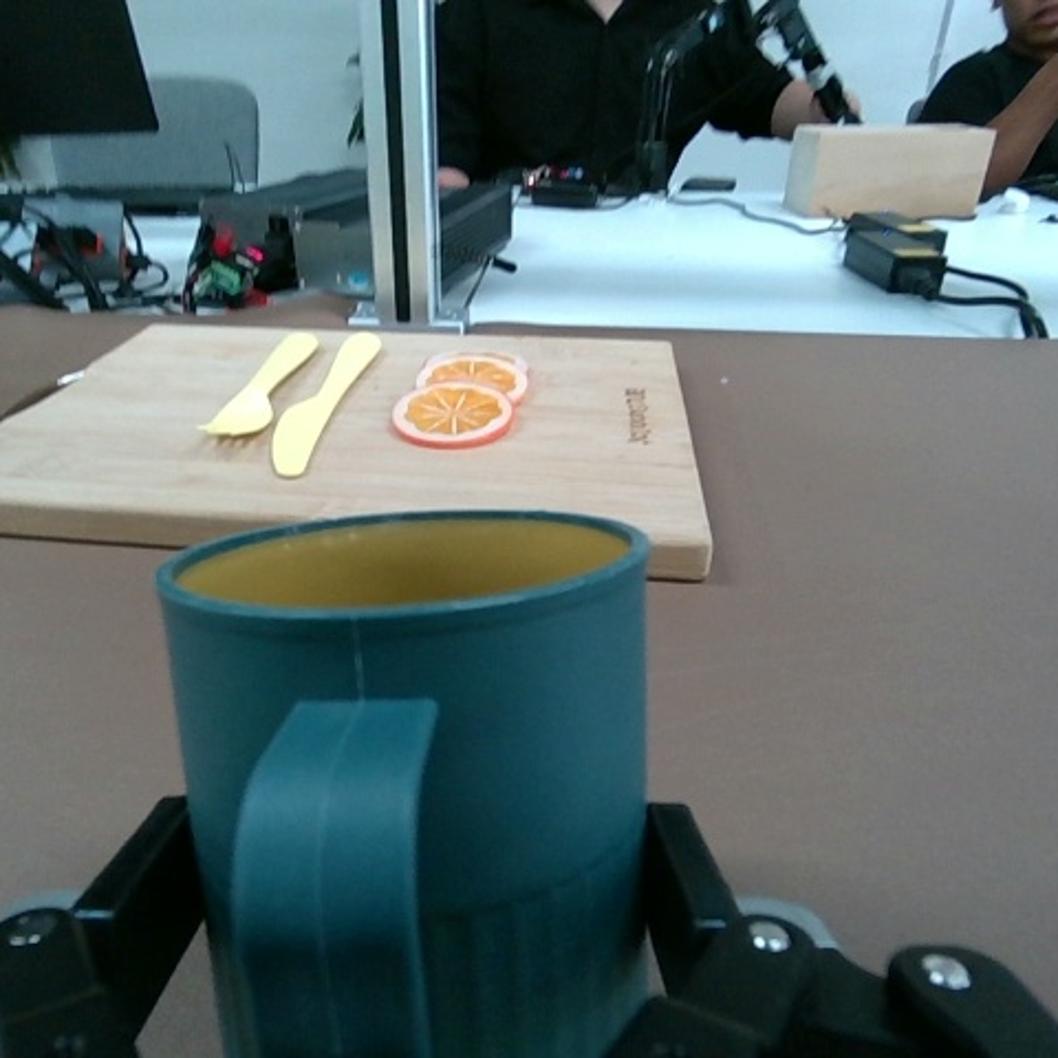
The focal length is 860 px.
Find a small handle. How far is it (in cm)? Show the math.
Pixel: (327, 827)
Opposite edges: (232, 876), (415, 878)
Span in pixels = √((415 - 232)² + (878 - 876)²) = 183 px
Real span ≈ 2.0 cm
Distance = focal length · real span / span in pixels = 860 · 2.0 / 183 = 9.4 cm
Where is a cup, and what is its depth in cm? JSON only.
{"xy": [411, 693], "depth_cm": 10.8}
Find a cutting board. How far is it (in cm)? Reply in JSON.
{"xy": [111, 461], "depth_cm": 37.3}
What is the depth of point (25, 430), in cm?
40.4
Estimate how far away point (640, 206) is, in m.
1.088
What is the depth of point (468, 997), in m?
0.114
